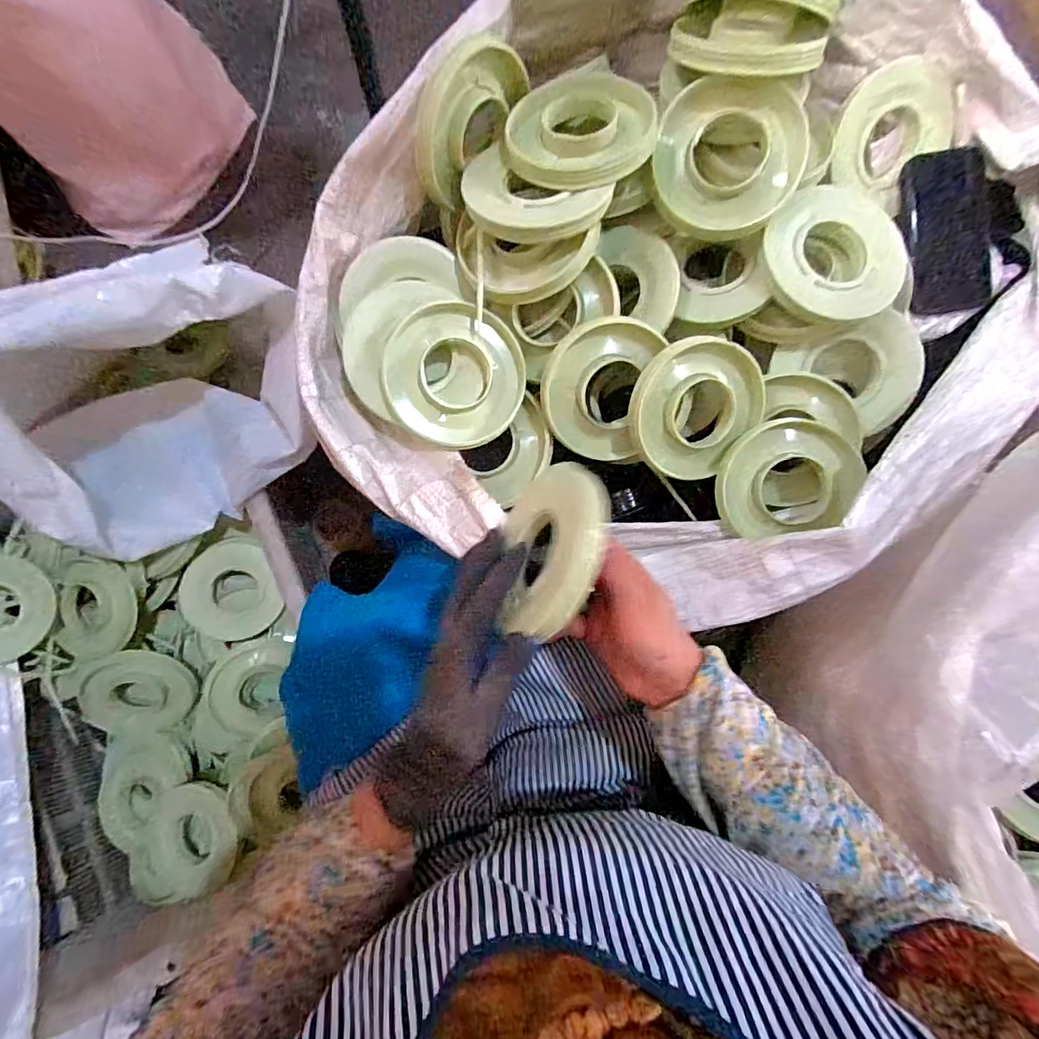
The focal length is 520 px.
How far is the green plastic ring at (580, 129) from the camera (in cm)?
45.8
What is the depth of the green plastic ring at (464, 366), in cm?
48.4
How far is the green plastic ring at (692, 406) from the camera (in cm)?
50.1
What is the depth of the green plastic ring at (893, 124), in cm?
51.7
